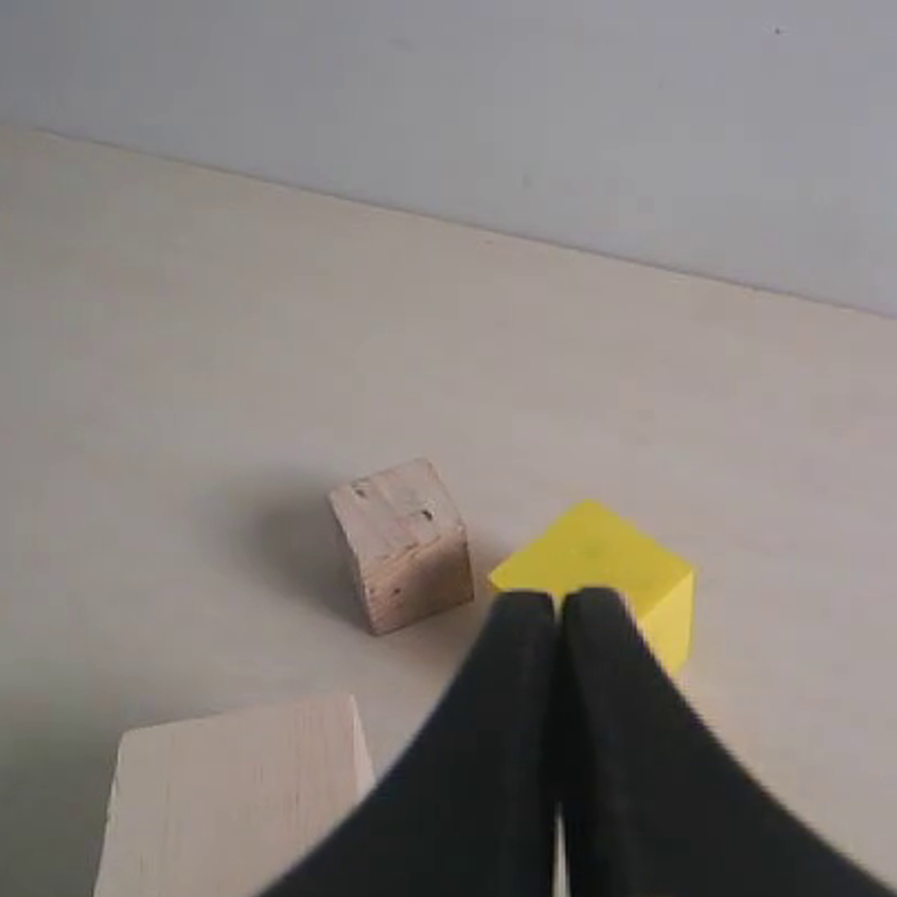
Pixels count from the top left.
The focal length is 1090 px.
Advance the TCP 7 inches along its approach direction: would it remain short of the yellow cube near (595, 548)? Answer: Yes
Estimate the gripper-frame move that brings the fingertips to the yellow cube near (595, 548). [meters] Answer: Right: 0.023 meters, down: 0.155 meters and forward: 0.295 meters
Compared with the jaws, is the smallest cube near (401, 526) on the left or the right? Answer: Left
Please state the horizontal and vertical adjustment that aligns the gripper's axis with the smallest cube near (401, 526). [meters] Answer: Left: 0.060 meters and down: 0.161 meters
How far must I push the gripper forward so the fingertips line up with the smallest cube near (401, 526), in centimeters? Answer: 32.7 centimeters
